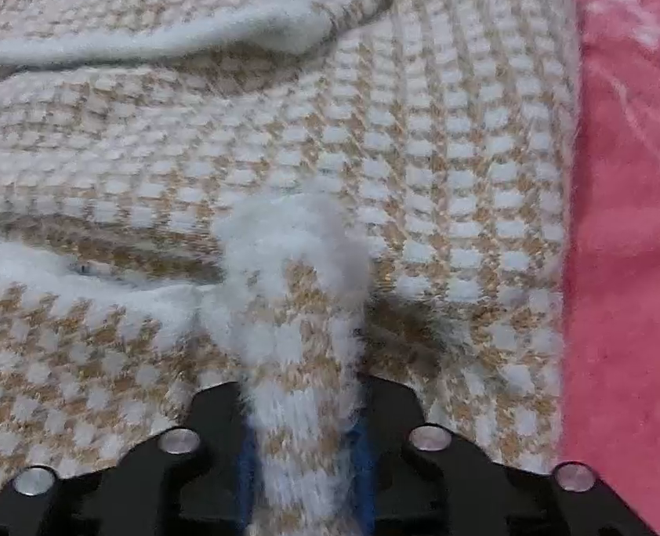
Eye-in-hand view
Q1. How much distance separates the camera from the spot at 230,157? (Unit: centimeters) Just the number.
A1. 14.8

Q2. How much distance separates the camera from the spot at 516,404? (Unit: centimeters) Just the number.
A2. 11.4

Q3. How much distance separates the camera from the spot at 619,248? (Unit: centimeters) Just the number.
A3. 15.0

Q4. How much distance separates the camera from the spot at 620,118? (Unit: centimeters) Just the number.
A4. 17.2

